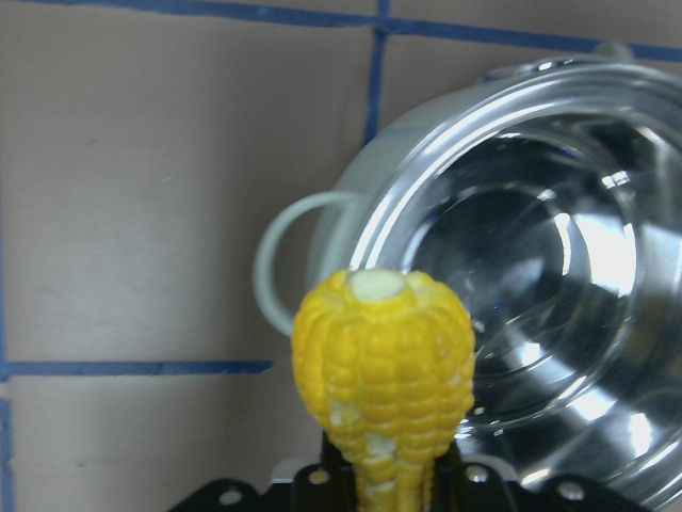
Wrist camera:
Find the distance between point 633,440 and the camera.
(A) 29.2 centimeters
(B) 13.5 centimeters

A

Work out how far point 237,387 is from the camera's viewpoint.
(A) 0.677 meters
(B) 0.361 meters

B

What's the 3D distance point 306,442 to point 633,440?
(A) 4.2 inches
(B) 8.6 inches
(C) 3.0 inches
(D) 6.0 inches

B

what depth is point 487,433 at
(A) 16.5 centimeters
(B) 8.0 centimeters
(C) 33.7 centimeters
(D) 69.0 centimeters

C

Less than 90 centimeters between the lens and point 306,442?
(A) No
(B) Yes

B

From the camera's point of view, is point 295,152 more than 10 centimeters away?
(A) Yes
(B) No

A

